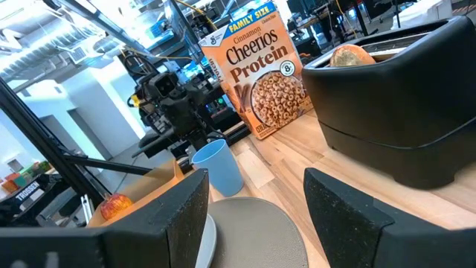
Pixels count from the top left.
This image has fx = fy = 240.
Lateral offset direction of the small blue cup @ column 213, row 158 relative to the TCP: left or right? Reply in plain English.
In the photo, the small blue cup @ column 213, row 158 is found to the left of the gripper.
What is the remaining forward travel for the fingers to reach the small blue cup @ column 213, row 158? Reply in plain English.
The along-axis distance from the fingertips to the small blue cup @ column 213, row 158 works out to 0.326 m.
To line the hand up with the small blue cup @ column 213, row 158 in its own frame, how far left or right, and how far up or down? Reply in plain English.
Aligning the claw with the small blue cup @ column 213, row 158 in the gripper frame takes 0.055 m left and 0.151 m down.
